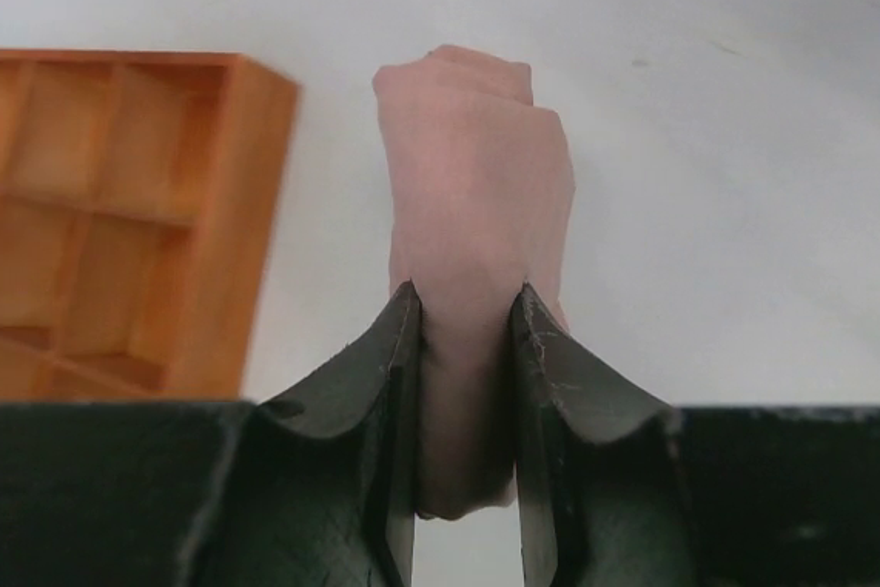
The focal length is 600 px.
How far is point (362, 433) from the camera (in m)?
0.064
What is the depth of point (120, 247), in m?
0.346
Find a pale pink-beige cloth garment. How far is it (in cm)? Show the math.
Pixel: (480, 162)
Opposite edges: (466, 49), (503, 497)
Span in the image = sqrt((503 - 466)**2 + (497 - 49)**2) = 450 px
Actual span ~ 9.9 cm
Depth = focal length * actual span / span in the image = 600 * 9.9 / 450 = 13.2 cm
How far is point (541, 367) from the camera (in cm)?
9.2
